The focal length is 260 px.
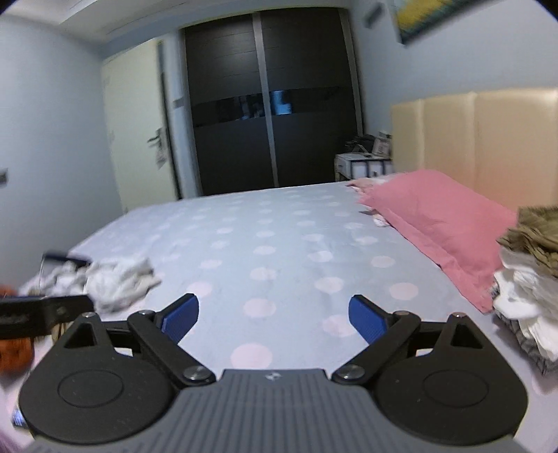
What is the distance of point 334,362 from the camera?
382 millimetres

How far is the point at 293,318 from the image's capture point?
505 mm

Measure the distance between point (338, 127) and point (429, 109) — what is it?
1.387 metres

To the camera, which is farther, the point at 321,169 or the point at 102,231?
the point at 321,169

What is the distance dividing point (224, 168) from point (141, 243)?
1.707 m

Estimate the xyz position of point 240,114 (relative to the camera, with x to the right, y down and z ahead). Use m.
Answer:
(-0.349, -1.206, 2.372)

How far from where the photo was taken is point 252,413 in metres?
0.044

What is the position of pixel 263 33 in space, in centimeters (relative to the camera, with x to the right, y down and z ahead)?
(-12.4, -204.3, 204.7)

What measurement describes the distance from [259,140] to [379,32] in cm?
154.5

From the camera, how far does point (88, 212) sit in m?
2.066

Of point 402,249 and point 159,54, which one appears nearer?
point 402,249

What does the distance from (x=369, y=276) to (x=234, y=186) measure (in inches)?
86.41

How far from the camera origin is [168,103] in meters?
2.248

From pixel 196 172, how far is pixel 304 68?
153.5cm

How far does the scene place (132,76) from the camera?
82.10 inches

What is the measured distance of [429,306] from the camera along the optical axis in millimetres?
464

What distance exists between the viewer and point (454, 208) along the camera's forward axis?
0.667 metres

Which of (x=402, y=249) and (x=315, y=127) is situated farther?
(x=315, y=127)

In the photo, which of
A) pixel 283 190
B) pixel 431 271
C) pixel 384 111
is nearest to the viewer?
pixel 431 271

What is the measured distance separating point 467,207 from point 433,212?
11.6 cm

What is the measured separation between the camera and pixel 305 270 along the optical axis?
2.236 feet

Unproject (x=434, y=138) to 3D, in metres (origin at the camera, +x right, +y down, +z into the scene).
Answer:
(0.811, -0.504, 1.093)

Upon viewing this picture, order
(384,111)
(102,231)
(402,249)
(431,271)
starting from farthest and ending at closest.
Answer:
(384,111) > (102,231) > (402,249) > (431,271)
